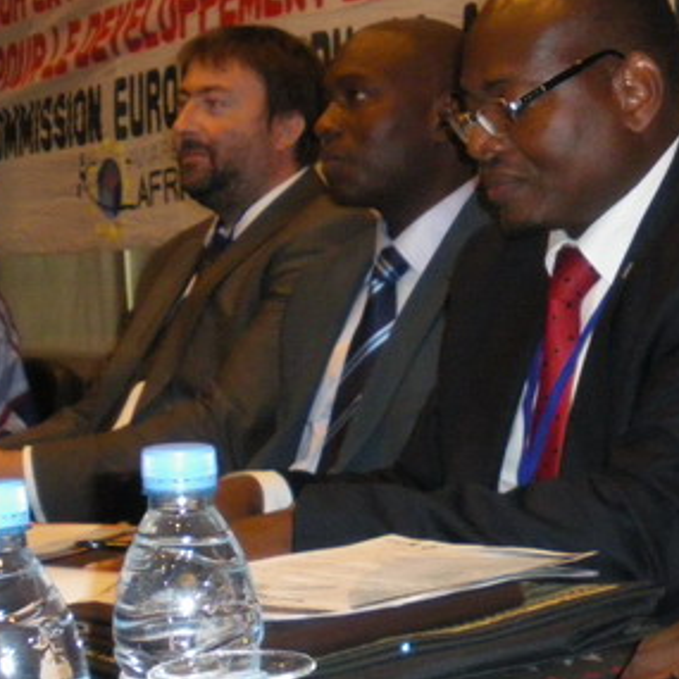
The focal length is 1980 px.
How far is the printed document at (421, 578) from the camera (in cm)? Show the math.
Opposite edges: (263, 614), (591, 555)
True size ≈ 23.1 cm
Size in pixels = √((591 − 263)² + (614 − 555)²) = 333 px
Distance from the camera = focal length × true size ÷ size in pixels = 1980 × 23.1 ÷ 333 = 137.4 cm
